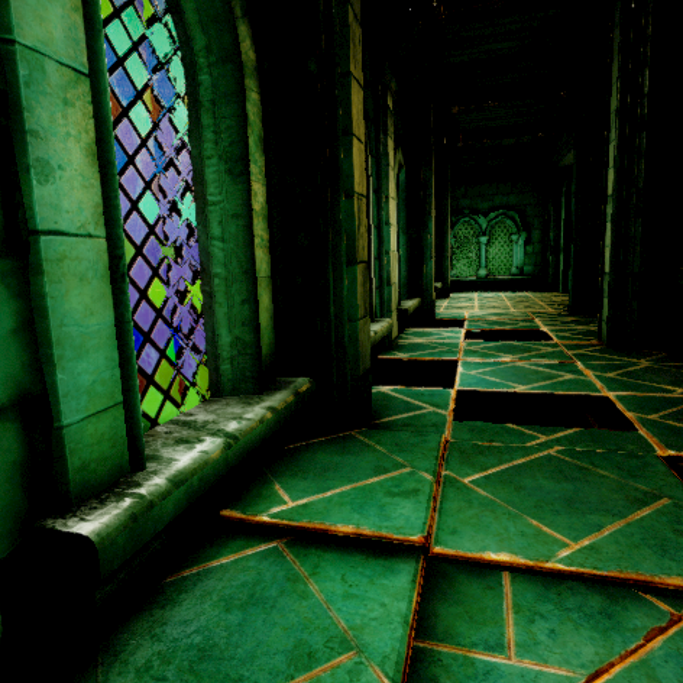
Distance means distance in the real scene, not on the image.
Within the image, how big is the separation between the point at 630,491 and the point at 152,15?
2.87m

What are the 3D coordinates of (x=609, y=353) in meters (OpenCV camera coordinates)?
(2.79, 0.12, 4.82)

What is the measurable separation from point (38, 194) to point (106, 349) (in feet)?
1.42

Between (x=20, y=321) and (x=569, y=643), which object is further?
(x=569, y=643)

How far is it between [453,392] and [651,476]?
1574mm

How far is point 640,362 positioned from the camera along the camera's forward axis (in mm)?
4400

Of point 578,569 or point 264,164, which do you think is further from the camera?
point 264,164

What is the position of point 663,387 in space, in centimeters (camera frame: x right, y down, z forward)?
(245, 34, 354)

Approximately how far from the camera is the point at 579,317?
7.61m

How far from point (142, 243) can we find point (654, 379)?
12.8 m

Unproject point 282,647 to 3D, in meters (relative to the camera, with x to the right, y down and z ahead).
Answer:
(-0.16, 0.84, 1.31)

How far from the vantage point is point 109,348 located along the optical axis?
4.30 feet

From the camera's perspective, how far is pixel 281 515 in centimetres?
190

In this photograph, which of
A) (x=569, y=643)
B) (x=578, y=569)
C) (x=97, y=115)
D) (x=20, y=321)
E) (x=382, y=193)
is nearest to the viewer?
(x=20, y=321)

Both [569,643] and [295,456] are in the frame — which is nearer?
[569,643]

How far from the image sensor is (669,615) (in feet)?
4.68

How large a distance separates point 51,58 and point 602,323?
5752 millimetres

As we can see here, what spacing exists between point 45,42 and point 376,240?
402 cm

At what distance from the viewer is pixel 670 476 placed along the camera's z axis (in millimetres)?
2187

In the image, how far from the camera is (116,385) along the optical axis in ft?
4.40

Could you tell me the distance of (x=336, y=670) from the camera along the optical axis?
123cm

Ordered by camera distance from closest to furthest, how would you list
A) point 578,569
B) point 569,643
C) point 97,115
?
1. point 97,115
2. point 569,643
3. point 578,569

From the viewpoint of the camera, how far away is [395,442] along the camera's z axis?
2.61 meters
